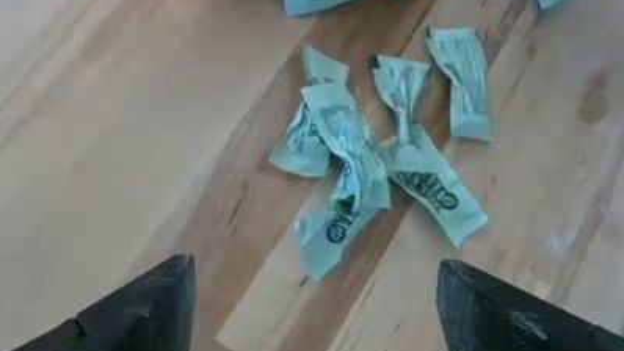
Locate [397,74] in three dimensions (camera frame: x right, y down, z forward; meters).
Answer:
(0.040, -0.048, 0.247)

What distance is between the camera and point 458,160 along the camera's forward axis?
25.7cm

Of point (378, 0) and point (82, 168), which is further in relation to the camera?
point (378, 0)

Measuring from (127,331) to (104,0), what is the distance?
18.1 centimetres

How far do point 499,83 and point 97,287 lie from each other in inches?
8.68

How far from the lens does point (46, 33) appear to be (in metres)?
0.199

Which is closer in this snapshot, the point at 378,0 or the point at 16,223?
the point at 16,223

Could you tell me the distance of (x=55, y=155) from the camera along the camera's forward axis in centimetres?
19.1

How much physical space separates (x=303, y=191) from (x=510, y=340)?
149 millimetres

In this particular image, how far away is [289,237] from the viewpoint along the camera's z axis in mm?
218

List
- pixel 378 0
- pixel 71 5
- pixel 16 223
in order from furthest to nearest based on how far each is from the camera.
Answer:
pixel 378 0, pixel 71 5, pixel 16 223

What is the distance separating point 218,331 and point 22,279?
76mm

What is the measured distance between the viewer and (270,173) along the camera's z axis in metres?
0.221

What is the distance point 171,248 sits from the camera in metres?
0.200

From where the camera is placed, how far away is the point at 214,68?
221mm

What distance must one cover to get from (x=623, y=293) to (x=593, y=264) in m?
0.024

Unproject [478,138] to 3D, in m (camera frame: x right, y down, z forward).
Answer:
(0.083, -0.018, 0.262)

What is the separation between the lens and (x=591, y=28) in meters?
0.310

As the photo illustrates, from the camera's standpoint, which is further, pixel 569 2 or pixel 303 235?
pixel 569 2

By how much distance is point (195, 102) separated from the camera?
0.215 m

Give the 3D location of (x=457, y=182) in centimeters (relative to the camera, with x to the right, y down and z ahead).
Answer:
(6.8, 0.4, 24.6)

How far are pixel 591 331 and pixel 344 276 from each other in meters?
0.152

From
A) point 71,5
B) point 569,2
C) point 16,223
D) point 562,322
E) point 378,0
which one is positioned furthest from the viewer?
point 569,2
